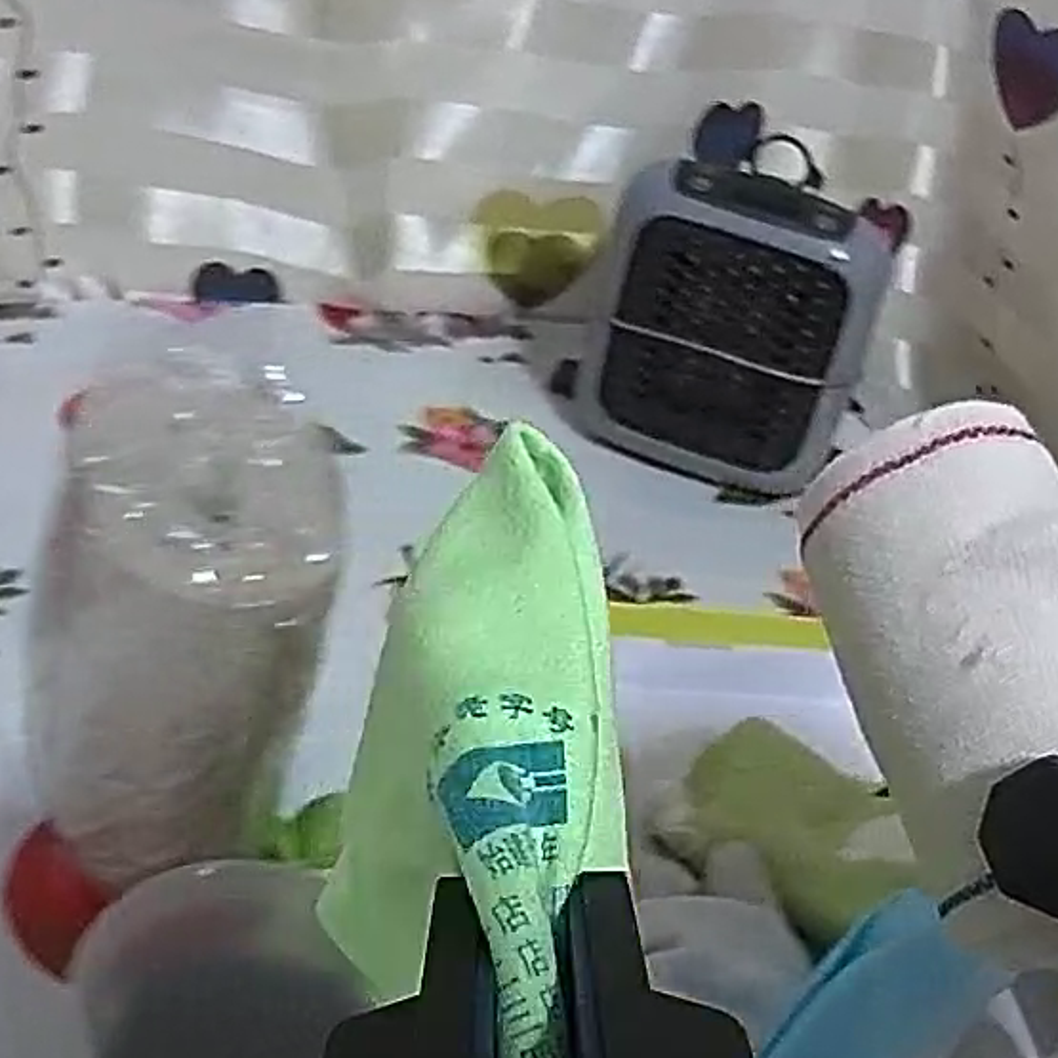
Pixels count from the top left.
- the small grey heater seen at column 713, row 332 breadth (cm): 13
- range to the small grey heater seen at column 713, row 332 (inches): 19
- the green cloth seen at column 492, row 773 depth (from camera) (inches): 5
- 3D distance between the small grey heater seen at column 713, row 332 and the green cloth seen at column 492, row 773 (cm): 40
